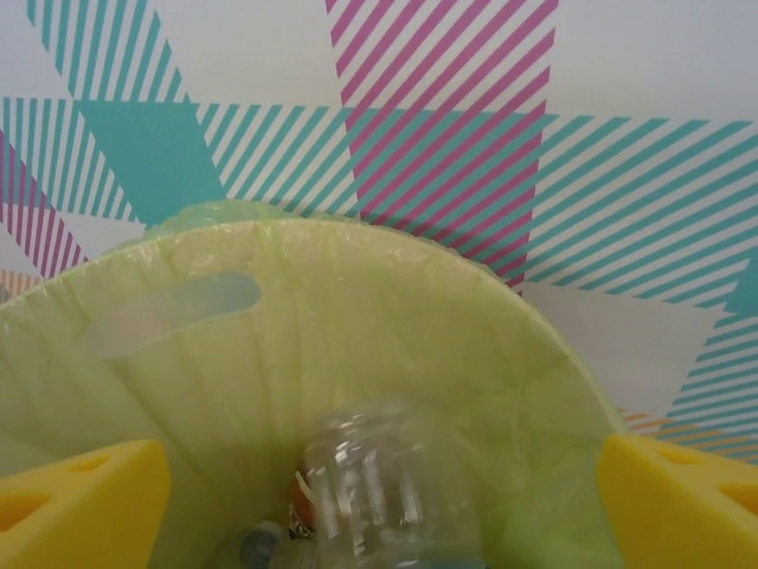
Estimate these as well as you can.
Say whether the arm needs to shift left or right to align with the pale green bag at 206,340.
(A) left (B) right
A
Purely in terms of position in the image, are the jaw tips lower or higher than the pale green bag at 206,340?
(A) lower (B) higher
A
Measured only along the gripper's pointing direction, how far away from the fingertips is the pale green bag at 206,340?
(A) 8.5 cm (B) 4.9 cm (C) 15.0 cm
C
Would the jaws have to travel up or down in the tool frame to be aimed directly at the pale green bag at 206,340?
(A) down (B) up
A
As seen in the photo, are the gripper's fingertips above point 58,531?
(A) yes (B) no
A
